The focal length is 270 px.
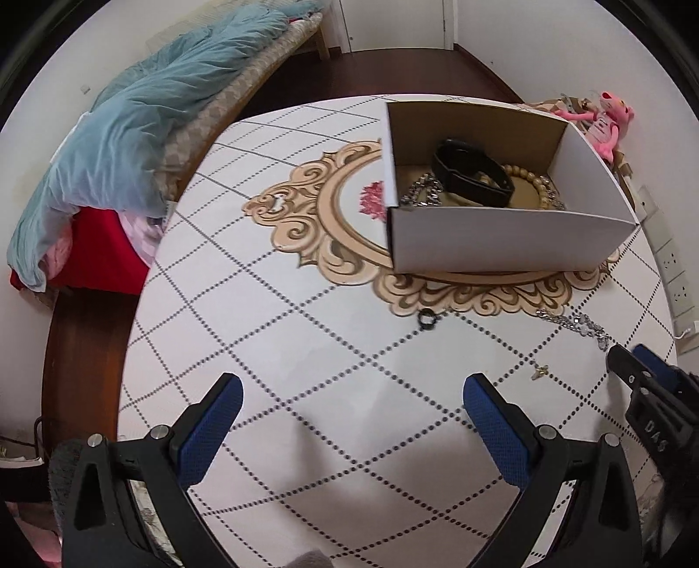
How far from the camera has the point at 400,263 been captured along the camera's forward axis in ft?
0.56

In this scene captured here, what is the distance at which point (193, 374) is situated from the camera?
17.9cm

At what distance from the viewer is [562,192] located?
184mm

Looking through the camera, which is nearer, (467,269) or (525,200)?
(467,269)

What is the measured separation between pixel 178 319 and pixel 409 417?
0.20m

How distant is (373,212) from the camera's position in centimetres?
21.2

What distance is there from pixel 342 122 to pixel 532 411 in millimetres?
347

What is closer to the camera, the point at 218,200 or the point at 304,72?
the point at 218,200

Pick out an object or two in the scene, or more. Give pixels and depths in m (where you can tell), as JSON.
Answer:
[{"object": "bead bracelet", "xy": [540, 186]}, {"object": "little gold charm", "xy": [541, 370], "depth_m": 0.141}, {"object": "black band", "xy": [474, 175]}]

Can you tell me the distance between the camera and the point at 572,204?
17.1cm

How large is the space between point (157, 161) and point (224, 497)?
46.8 cm

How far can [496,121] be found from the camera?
166mm

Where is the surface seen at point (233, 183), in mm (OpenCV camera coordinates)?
(-133, -128, 262)

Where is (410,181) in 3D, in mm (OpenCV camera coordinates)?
(51, -101, 215)

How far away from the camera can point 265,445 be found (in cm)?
15.2

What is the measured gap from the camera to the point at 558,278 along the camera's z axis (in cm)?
16.4

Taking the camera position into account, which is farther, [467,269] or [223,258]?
[223,258]
